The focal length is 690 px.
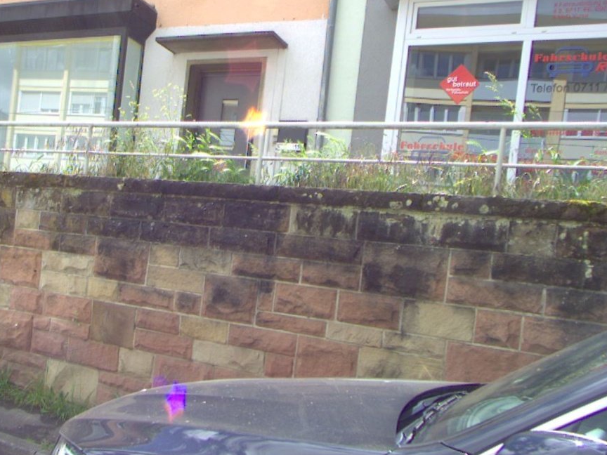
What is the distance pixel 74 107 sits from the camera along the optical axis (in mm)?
10426

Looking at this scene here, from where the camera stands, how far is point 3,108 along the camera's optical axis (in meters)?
10.1

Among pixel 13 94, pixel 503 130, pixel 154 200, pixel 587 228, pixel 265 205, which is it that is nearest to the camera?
pixel 587 228

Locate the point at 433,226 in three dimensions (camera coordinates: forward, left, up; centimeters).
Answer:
(434, -75, 0)

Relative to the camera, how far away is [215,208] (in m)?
4.83

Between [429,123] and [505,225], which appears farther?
[429,123]

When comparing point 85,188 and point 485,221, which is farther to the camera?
point 85,188

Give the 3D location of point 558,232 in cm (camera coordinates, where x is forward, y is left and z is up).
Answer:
(412, -137, -4)

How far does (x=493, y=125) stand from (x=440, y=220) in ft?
2.03

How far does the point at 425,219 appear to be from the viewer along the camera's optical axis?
14.4ft

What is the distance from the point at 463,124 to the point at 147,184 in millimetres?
2172

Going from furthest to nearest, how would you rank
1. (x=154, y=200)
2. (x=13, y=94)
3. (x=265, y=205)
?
(x=13, y=94) → (x=154, y=200) → (x=265, y=205)

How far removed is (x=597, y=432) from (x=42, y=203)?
4293mm

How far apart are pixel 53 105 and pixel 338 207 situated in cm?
727

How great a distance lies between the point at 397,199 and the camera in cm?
437

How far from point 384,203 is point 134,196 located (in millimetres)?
1895

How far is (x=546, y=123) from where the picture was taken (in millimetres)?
4346

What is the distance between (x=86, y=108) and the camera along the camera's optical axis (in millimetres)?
9946

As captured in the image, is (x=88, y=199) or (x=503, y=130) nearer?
(x=503, y=130)

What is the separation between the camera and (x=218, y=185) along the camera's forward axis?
17.4 ft

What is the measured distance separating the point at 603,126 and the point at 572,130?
147 mm

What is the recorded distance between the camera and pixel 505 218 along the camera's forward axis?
4.22 metres

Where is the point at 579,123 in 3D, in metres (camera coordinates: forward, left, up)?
(4.26, -1.51, 0.54)
